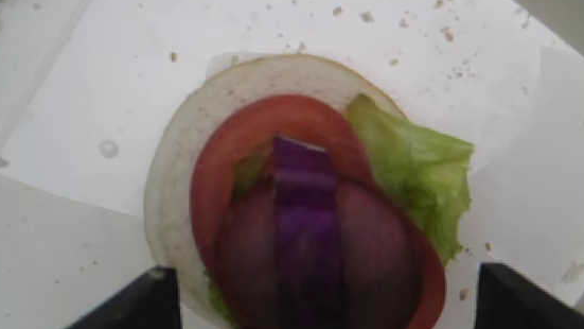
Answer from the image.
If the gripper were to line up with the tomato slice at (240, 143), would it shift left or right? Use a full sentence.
From the hand's current position, the tomato slice at (240, 143) is to the left.

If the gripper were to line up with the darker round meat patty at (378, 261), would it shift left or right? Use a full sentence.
From the hand's current position, the darker round meat patty at (378, 261) is to the right.

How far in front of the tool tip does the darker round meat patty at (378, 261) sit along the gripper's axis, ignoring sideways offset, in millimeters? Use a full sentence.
The forward distance from the fingertips along the approach axis to the darker round meat patty at (378, 261) is 19 mm.

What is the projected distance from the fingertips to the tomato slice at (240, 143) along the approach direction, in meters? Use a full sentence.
Depth-wise, along the approach, the tomato slice at (240, 143) lies in front of the fingers by 0.041 m.

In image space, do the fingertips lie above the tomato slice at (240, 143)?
No.

